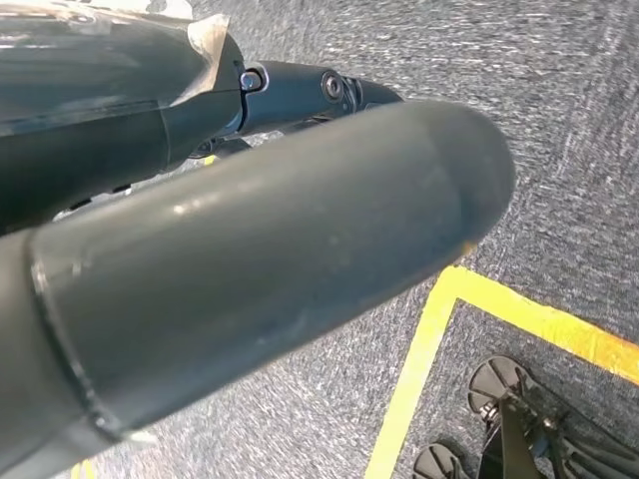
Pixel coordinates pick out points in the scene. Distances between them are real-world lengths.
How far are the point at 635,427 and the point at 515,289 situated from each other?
18.5cm

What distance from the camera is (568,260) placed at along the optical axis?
50.9 cm

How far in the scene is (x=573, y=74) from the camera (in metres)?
0.508

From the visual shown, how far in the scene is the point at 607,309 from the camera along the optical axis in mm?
482

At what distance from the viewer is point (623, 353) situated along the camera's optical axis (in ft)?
1.548

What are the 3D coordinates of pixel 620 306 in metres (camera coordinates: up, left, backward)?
(-0.074, -0.328, -0.474)

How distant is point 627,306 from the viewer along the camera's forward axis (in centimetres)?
47.1

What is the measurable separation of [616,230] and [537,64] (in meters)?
0.220

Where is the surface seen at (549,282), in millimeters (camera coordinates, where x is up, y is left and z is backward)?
(-52, -275, -522)

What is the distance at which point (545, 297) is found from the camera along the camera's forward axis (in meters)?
0.525

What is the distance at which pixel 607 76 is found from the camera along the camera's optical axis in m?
0.487

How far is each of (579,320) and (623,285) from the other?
60 mm

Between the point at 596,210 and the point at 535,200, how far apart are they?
6.6 cm

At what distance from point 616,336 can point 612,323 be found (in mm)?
14

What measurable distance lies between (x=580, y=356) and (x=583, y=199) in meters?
0.181

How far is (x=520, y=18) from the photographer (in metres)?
0.548

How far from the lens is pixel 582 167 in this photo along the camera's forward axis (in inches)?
19.74

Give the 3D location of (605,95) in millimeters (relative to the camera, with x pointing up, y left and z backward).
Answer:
(161, -319, -487)
